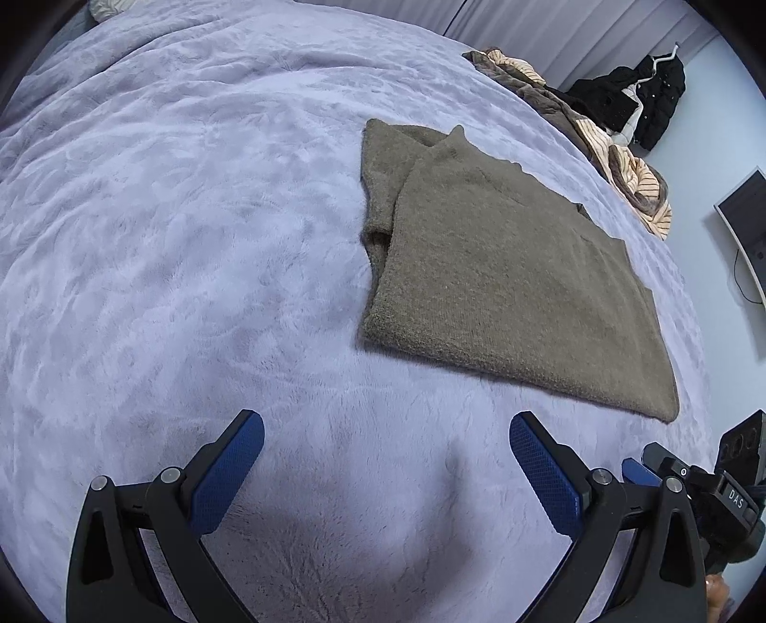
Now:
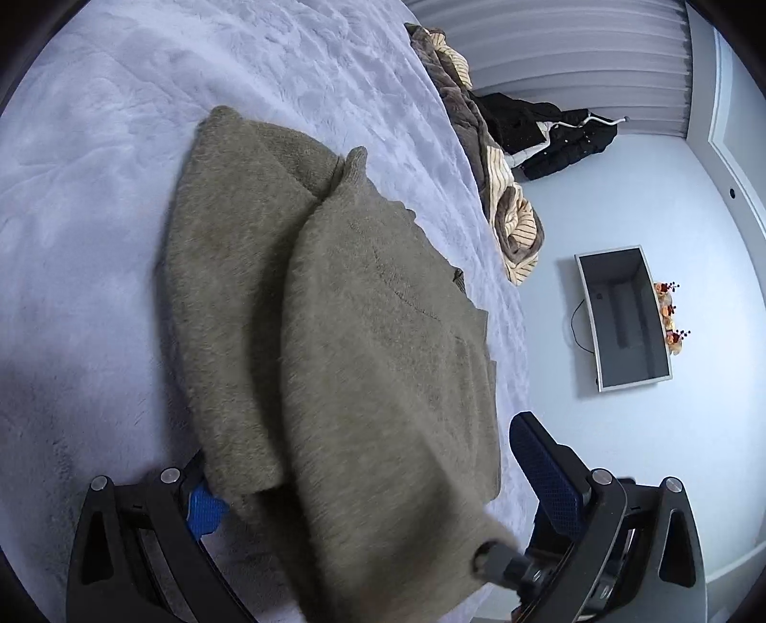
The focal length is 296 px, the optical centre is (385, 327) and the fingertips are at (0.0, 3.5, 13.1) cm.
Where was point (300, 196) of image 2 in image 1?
[426, 149]
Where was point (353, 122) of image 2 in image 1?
[451, 122]
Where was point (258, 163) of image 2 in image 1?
[399, 138]
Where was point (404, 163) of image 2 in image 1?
[500, 139]
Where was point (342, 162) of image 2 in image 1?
[450, 136]
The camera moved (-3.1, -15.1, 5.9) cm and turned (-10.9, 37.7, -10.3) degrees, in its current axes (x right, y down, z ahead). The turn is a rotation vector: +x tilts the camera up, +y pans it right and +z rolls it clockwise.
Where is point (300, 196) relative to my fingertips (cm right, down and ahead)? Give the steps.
Match in image 1: (426, 149)
Lens distortion: too large to triangulate
Estimated depth ≈ 14.0 cm
Right of the camera ≈ -4.4 cm
Down from the camera ≈ -6.9 cm
Offset = (right, down, depth) - fingertips = (-4.4, -6.9, 14.0) - (0.0, 3.5, 13.1) = (-4.4, -10.4, 0.9) cm
Between the fingers? no
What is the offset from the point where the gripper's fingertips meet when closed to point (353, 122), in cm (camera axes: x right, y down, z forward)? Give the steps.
Match in image 1: (451, 122)
Lens distortion: too large to triangulate
Estimated depth ≈ 20.3 cm
Right of the camera ≈ -2.7 cm
Down from the camera ≈ -17.1 cm
Offset = (right, down, depth) - fingertips = (-2.7, -17.1, 20.3) - (0.0, 3.5, 13.1) = (-2.7, -20.6, 7.2) cm
Between the fingers? no
